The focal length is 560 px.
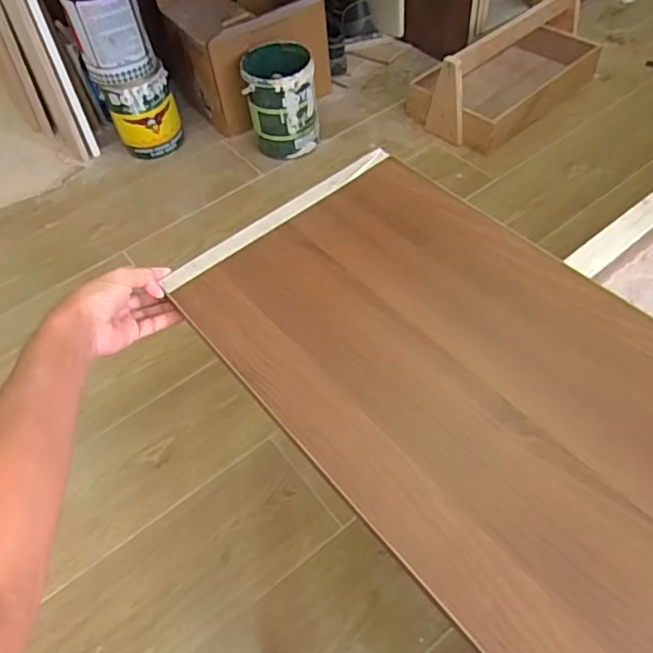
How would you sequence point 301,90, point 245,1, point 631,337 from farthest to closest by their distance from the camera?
1. point 245,1
2. point 301,90
3. point 631,337

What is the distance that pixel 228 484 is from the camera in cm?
90.6

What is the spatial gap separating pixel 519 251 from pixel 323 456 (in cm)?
30.9

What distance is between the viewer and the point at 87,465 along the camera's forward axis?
932 mm

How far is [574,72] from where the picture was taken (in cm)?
126.3

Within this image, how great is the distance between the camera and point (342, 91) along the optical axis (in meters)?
1.450

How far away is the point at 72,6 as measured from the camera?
110.3 cm

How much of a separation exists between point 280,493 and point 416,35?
48.43 inches

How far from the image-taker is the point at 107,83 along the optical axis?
1.230m

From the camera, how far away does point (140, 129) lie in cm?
130.2

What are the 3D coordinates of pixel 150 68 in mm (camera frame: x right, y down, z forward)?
(-394, -578, 1246)

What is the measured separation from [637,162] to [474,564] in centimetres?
109.7

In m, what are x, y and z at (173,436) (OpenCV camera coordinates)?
(-0.266, 0.192, 0.969)

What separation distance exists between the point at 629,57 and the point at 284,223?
1204 mm

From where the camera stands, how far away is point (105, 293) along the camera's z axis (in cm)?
52.9

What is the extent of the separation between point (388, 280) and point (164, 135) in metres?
0.972

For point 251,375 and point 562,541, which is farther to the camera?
point 251,375

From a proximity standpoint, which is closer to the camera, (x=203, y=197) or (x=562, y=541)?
(x=562, y=541)

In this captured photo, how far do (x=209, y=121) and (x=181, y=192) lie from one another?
0.261 meters

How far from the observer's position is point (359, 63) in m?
1.500

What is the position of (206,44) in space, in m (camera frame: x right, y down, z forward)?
(-0.259, -0.610, 1.203)

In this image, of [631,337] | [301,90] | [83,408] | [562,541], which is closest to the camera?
[562,541]

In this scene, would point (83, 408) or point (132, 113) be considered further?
point (132, 113)
